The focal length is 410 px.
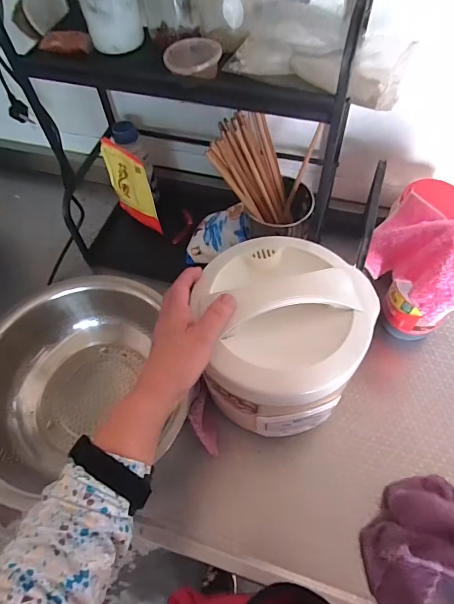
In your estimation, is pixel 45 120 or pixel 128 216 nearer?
pixel 45 120

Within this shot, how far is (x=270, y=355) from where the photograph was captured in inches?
16.90

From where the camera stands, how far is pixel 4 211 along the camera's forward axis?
0.884 m

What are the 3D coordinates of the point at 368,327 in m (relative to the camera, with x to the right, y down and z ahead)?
(0.152, 0.028, 0.437)

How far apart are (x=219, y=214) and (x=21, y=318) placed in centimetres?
34.8

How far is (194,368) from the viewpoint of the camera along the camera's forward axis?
0.396 metres

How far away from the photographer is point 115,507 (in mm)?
328

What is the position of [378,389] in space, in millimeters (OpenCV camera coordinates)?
(226, 131, 604)

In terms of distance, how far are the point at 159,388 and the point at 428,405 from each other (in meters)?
0.420

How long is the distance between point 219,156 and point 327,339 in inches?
10.57

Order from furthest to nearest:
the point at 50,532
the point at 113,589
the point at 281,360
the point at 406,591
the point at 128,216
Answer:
the point at 113,589, the point at 128,216, the point at 406,591, the point at 281,360, the point at 50,532

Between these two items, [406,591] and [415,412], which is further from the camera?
[415,412]

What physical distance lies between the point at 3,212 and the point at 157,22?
0.570 m

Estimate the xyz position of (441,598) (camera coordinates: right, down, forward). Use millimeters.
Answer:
(258, 358, 489)

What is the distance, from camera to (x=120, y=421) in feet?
1.210

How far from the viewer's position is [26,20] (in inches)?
21.37

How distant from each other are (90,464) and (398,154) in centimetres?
61.0

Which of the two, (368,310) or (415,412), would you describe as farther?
(415,412)

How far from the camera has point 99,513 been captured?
1.044 ft

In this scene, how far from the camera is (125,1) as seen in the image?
465 millimetres

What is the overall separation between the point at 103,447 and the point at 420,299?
0.397 metres

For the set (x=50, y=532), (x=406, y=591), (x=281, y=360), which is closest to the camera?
(x=50, y=532)

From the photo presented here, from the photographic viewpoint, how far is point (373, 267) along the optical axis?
0.609 m
